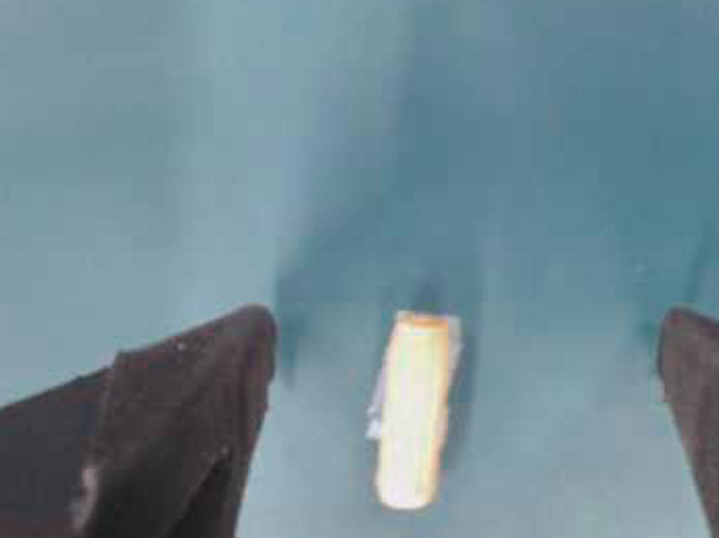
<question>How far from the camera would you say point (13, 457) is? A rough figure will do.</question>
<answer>Roughly 10 cm from the viewpoint.</answer>
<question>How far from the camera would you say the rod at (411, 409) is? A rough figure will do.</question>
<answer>Roughly 16 cm from the viewpoint.</answer>
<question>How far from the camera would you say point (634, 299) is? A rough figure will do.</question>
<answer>Roughly 16 cm from the viewpoint.</answer>
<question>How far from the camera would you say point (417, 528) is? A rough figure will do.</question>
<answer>Roughly 17 cm from the viewpoint.</answer>
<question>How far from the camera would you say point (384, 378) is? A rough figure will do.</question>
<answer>Roughly 16 cm from the viewpoint.</answer>
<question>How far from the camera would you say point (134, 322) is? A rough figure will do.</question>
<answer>Roughly 16 cm from the viewpoint.</answer>
